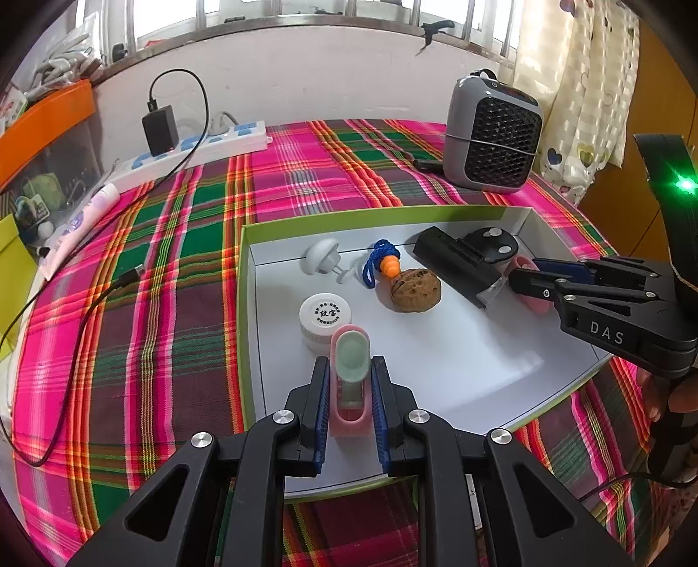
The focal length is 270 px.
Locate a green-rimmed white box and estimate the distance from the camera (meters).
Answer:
(243, 279), 0.133 meters

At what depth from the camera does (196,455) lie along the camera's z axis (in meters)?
0.06

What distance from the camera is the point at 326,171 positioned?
10.59 inches

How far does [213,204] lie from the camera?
0.23m

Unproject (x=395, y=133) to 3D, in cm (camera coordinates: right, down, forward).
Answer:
(7.5, -26.5, 37.6)

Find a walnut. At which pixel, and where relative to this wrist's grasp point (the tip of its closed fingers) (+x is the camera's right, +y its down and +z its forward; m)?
(414, 289), offset (0.036, -0.038, 0.014)

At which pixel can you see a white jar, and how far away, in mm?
[325,316], 133 mm

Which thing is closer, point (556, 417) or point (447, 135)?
point (556, 417)

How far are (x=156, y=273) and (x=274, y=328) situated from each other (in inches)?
4.54

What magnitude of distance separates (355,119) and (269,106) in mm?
168

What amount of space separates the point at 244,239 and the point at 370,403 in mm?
114

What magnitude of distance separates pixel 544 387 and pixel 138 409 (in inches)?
9.72

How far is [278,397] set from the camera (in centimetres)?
12.4

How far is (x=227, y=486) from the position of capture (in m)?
0.06

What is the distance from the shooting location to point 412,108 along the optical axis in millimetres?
476

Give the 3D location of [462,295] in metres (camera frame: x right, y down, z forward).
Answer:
(0.076, 0.000, 0.171)

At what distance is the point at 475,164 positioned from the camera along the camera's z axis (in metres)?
0.23

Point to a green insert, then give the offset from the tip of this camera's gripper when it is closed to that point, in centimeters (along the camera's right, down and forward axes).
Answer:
(350, 375), offset (0.1, -0.2, -2.3)

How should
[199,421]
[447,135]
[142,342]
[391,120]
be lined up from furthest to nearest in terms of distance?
[391,120] > [447,135] > [142,342] > [199,421]

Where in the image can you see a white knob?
(323, 257)

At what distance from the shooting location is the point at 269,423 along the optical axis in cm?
7.5

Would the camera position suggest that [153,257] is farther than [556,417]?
Yes
